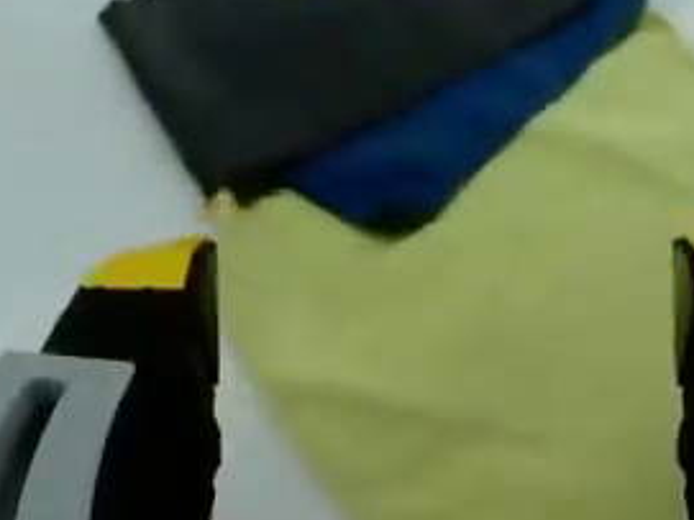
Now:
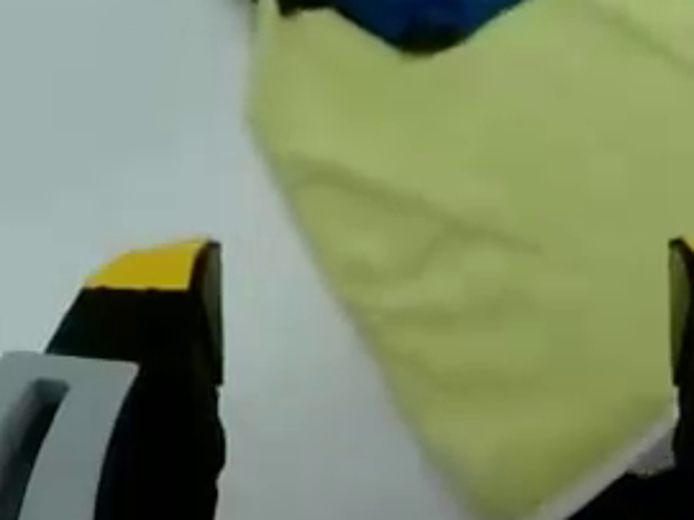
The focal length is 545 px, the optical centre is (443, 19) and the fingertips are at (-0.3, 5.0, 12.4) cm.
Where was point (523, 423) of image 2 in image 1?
out of view
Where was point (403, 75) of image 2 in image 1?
[377, 264]
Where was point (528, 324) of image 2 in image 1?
[530, 509]
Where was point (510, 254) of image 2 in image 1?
[508, 449]
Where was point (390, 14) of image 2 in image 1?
[357, 193]
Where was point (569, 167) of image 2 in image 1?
[563, 343]
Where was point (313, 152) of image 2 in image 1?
[293, 373]
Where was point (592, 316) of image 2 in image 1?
[595, 492]
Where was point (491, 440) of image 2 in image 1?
out of view
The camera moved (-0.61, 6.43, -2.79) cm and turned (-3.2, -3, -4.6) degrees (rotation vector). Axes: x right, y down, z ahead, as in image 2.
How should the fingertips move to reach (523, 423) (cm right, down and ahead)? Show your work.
Same point in image 1: out of view, so can't triangulate
Depth ≈ 14.6 cm
Right of the camera ≈ 2.7 cm
Down from the camera ≈ 13.7 cm
From the fingertips = (right, down, depth) - fingertips = (2.7, 13.7, 14.6) - (-0.3, 5.0, 12.4) = (3.0, 8.7, 2.2) cm
Between the fingers? no
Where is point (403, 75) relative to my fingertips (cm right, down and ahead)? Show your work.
Same point in image 1: (377, 264)
Lens distortion: too large to triangulate
Depth ≈ 24.6 cm
Right of the camera = (x - centre x) * depth / focal length = (403 - 443) * 24.6 / 545 = -1.8 cm
Down from the camera = (y - centre y) * depth / focal length = (75 - 19) * 24.6 / 545 = 2.5 cm
From the fingertips = (right, down, depth) - fingertips = (-1.8, 2.5, 24.6) - (-0.3, 5.0, 12.4) = (-1.5, -2.5, 12.2) cm
Between the fingers? no
